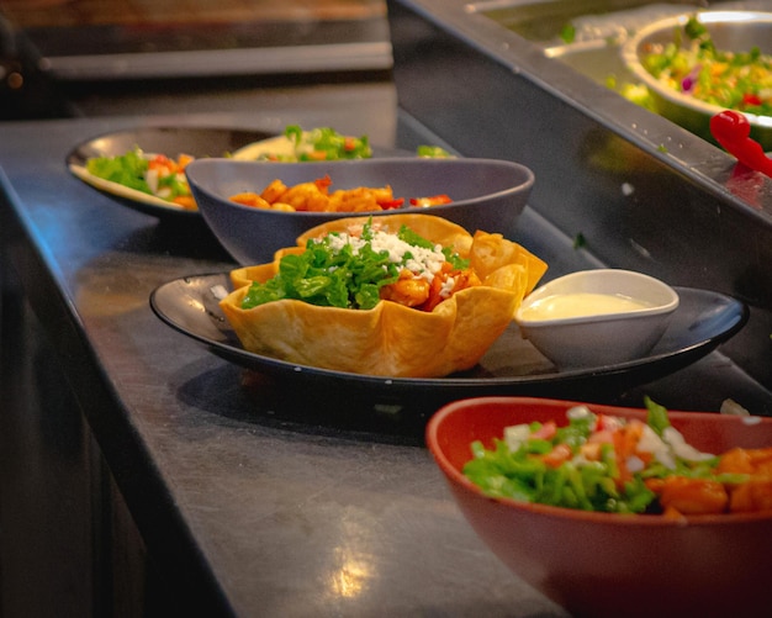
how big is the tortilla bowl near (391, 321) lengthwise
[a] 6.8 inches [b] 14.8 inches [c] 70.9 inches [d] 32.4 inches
a
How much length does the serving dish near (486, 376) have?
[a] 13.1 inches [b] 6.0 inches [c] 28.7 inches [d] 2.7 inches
a
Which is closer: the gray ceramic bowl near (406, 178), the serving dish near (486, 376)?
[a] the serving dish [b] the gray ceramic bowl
a
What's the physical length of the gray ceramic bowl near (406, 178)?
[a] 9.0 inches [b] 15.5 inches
a
